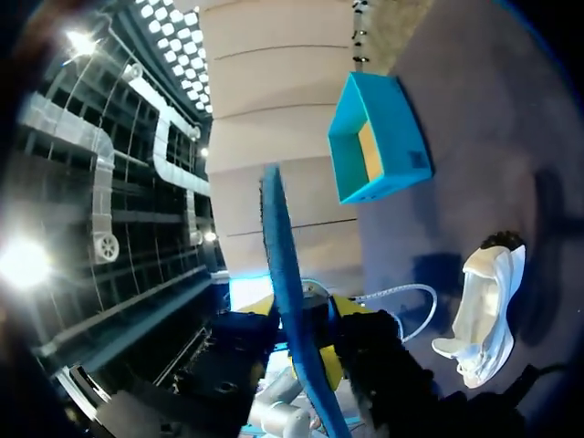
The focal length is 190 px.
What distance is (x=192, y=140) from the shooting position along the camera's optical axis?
5242mm

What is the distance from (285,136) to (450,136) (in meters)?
1.772

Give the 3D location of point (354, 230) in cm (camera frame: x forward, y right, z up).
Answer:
(200.3, 52.8, -6.2)

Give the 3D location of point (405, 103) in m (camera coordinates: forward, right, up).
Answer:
(0.367, 0.255, 0.306)

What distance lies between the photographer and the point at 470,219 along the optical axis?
0.269 meters

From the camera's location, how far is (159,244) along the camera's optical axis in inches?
161.59

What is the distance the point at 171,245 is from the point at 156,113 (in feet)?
12.410

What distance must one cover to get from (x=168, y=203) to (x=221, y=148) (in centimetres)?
427.3

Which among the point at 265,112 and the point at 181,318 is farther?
the point at 181,318

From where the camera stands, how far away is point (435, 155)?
338mm

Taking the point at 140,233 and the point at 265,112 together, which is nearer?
the point at 265,112

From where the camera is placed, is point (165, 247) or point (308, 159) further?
point (165, 247)

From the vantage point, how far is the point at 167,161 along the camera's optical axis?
4.364 meters

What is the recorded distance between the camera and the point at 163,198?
173.30 inches

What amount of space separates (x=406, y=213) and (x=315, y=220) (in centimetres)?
144.7

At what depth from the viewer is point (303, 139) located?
1.815m

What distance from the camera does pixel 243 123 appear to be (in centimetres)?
184.7
